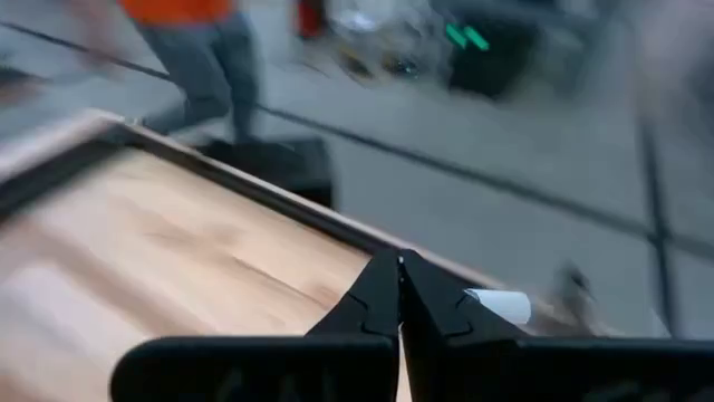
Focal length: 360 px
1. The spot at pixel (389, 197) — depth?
About 73.3 inches.
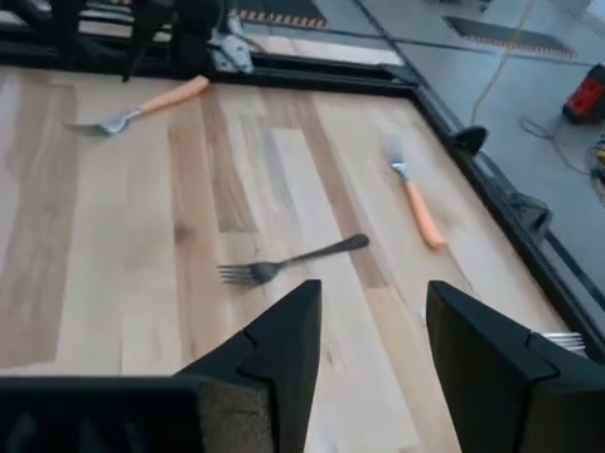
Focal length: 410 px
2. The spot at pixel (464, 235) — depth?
About 19.5 inches.
